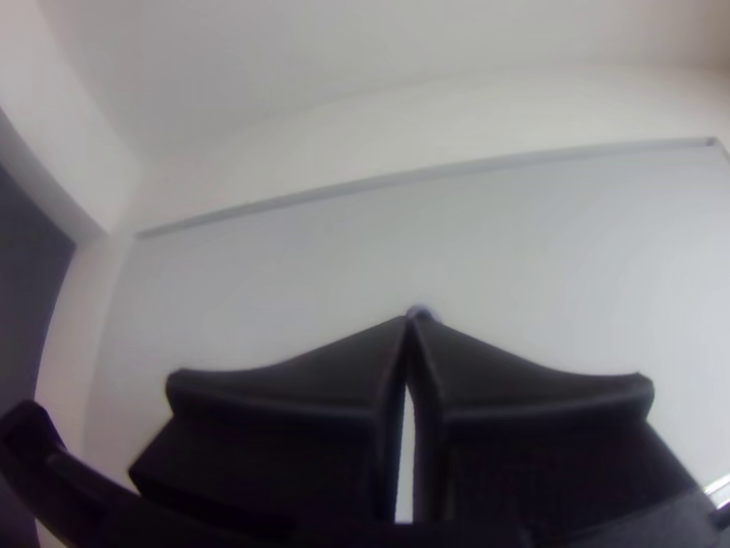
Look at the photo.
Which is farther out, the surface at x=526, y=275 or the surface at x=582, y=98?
the surface at x=582, y=98

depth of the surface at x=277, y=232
31.5 inches

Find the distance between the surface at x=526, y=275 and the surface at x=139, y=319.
37.8 inches

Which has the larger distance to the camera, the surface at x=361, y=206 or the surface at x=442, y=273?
the surface at x=361, y=206

